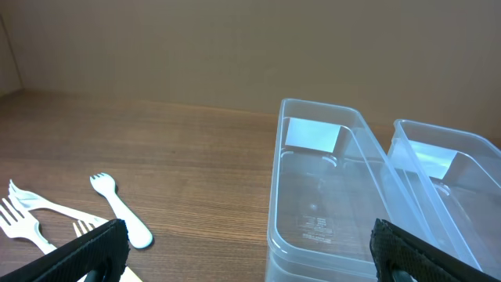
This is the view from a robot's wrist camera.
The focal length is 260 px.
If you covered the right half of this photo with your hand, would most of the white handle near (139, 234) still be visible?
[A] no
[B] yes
B
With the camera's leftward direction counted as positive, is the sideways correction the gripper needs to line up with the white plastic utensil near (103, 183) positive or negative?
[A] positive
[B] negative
A
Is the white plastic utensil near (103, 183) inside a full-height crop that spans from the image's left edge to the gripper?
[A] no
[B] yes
B
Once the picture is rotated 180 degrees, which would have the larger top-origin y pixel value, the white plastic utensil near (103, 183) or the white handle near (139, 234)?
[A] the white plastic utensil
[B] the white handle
A
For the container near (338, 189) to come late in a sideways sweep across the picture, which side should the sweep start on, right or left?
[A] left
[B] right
A
